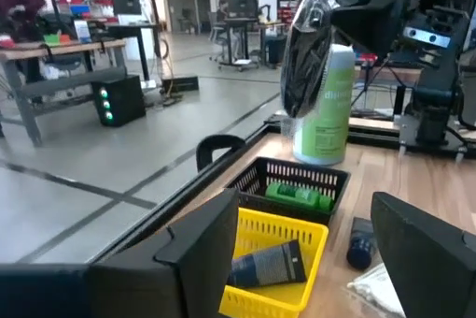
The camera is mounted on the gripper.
To center the gripper's aim on the dark tube near (268,266), which vertical direction in the camera picture?
A. up
B. down
B. down
How far laterally do the gripper fingers have to travel to be aligned with the dark tube near (268,266)?
A. 0.021 m right
B. 0.021 m left
B. 0.021 m left
How much reach is still needed along the approach axis to get level with the green bottle near (294,194)?
A. 0.305 m
B. 0.145 m
C. 0.100 m
D. 0.210 m
A. 0.305 m
